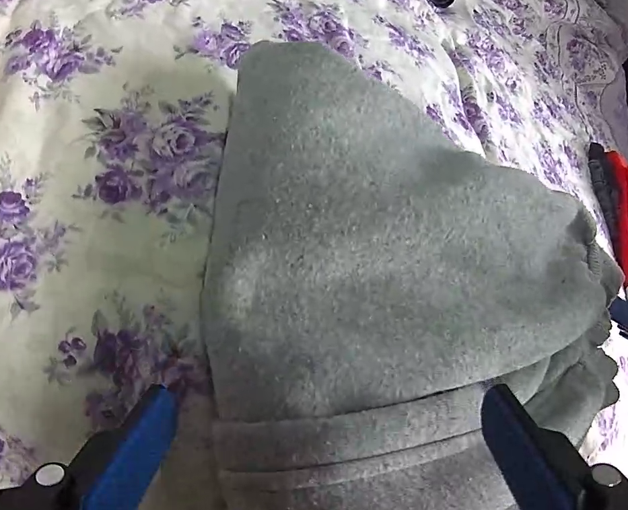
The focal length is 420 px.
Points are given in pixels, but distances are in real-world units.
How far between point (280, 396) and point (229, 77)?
0.175 m

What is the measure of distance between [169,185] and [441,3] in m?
0.445

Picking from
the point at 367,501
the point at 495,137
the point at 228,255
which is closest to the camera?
the point at 367,501

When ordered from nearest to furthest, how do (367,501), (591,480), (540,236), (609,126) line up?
(591,480) → (367,501) → (540,236) → (609,126)

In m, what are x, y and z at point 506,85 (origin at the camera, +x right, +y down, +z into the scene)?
(0.228, -0.208, 0.430)

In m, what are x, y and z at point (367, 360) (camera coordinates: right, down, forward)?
(0.017, 0.033, 0.126)

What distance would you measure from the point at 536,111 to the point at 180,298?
492 mm

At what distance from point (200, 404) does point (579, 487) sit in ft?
0.420

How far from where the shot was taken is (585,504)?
5.7 centimetres

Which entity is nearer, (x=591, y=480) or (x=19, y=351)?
(x=591, y=480)

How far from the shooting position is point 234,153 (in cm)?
15.4

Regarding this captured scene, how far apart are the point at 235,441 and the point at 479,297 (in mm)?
104

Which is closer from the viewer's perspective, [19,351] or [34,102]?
[19,351]

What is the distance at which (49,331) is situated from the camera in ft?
0.416

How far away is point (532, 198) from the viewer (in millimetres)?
171

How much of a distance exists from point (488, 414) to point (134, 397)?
11.8cm

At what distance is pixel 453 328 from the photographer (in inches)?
5.51

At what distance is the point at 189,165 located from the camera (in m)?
0.182

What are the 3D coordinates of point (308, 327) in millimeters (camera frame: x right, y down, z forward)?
(-2, 23, 130)

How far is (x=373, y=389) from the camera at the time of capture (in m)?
0.122

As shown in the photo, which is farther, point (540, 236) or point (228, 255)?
point (540, 236)

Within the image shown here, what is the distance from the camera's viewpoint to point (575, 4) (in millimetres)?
572

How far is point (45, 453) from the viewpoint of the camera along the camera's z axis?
10.9cm
